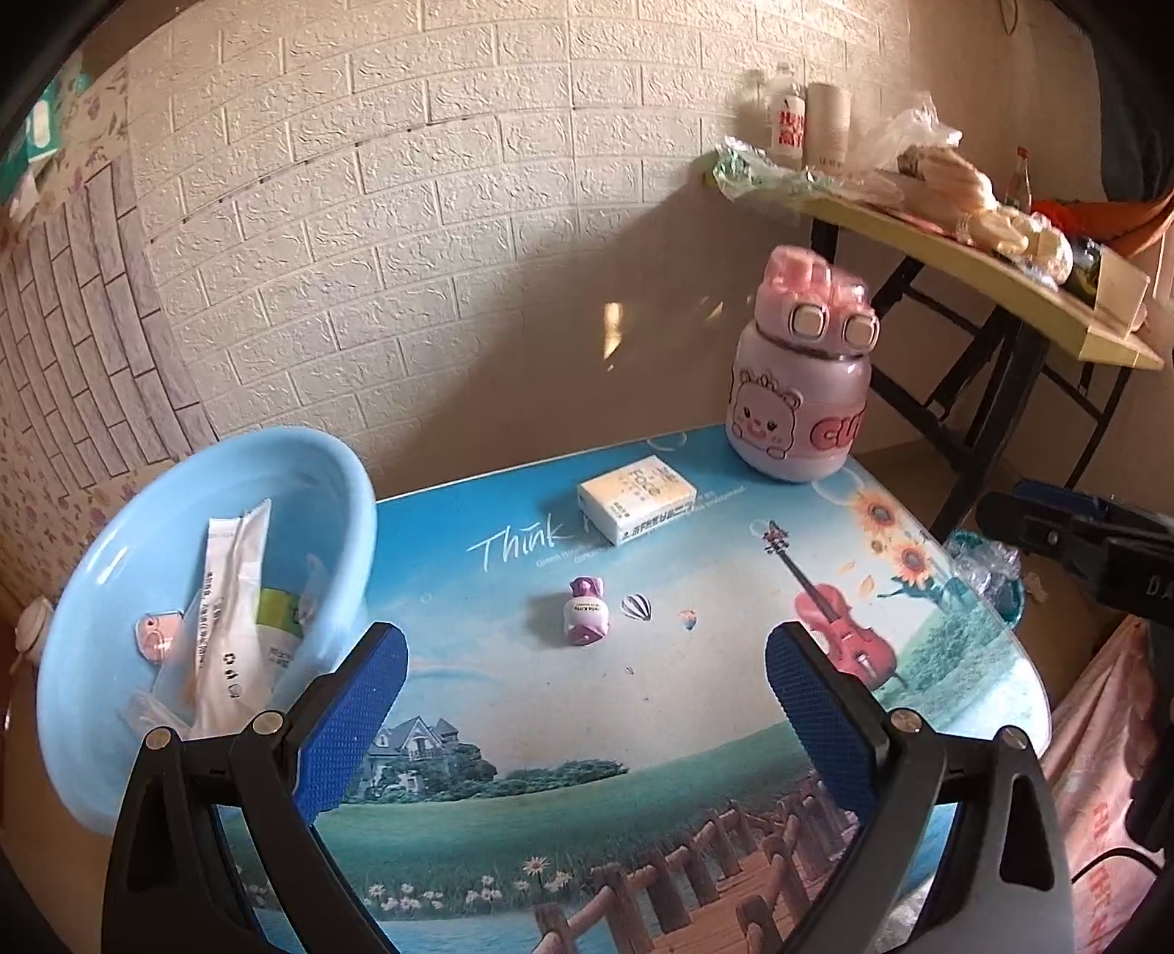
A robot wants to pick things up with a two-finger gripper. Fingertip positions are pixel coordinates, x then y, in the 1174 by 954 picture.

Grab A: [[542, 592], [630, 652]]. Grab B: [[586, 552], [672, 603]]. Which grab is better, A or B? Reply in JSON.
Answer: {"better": "A", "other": "misses"}

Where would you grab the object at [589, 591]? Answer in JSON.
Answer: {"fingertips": [[545, 617], [627, 615]]}

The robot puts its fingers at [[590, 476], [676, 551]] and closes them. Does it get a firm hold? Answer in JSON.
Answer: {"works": true}

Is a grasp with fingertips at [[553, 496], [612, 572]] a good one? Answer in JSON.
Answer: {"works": false, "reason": "slips"}

